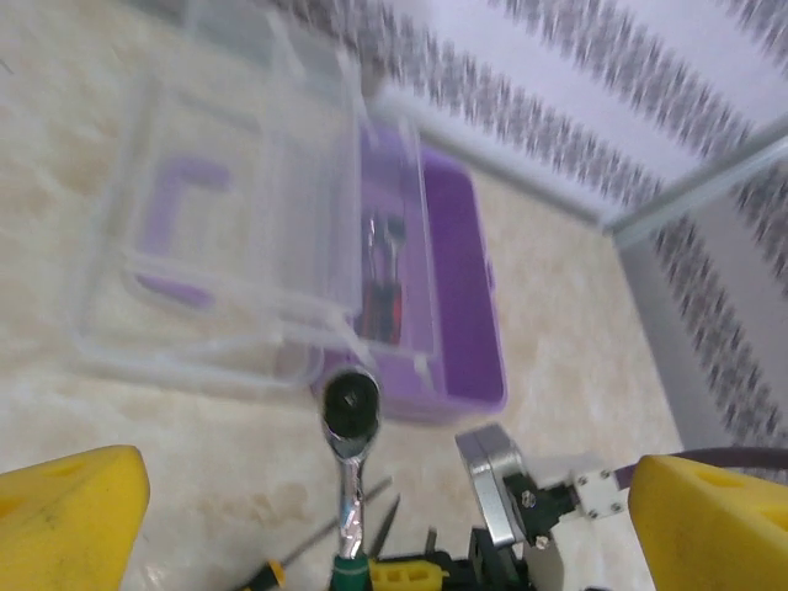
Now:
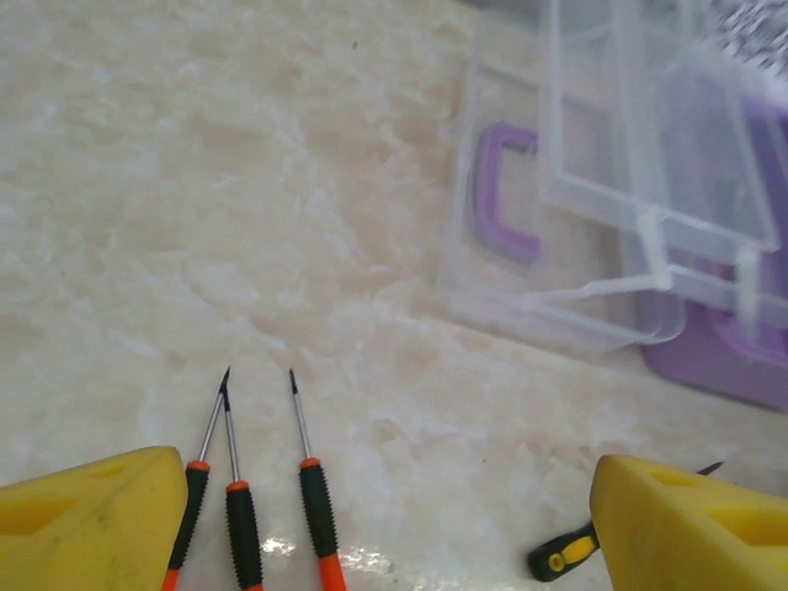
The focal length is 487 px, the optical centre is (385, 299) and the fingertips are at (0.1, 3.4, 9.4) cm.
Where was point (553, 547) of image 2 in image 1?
out of view
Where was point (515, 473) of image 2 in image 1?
[181, 540]
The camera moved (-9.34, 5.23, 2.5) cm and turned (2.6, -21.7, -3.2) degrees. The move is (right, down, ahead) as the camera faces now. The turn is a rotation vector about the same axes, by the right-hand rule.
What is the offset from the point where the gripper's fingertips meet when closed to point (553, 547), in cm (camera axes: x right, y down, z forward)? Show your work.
Same point in image 1: out of view, so can't triangulate
Estimated depth ≈ 25.8 cm
Right of the camera ≈ 9.0 cm
Down from the camera ≈ 13.3 cm
Offset = (right, down, depth) − fingertips = (9.0, 13.3, 25.8) − (0.1, 3.4, 9.4) = (8.9, 9.9, 16.4) cm
Between the fingers? no
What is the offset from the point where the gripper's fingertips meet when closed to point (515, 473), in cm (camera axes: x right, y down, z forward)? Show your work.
Same point in image 1: (181, 540)
Lens distortion: small
With the camera's turn undone = (181, 540) rotated by (-2.6, 21.7, 3.2) degrees = (361, 541)
Parallax in x = 361 − 515 = -154 px
Pixels from centre = 361 − 385 = -24 px
Depth = (focal length × move right − pixels from centre × move ahead) ÷ parallax = (487 × (-9.34) − (-24) × 2.5) ÷ (-154) = (-4548.58 − (-60)) ÷ (-154) = -4488.58 ÷ (-154) = 29.1 cm
Right of the camera = (x − centre x) × depth ÷ focal length = (515 − 385) × 29.1 ÷ 487 = 7.8 cm
Down from the camera = (y − centre y) × depth ÷ focal length = (473 − 299) × 29.1 ÷ 487 = 10.4 cm
Offset = (right, down, depth) − fingertips = (7.8, 10.4, 29.1) − (0.1, 3.4, 9.4) = (7.7, 7.0, 19.7) cm
Between the fingers? no
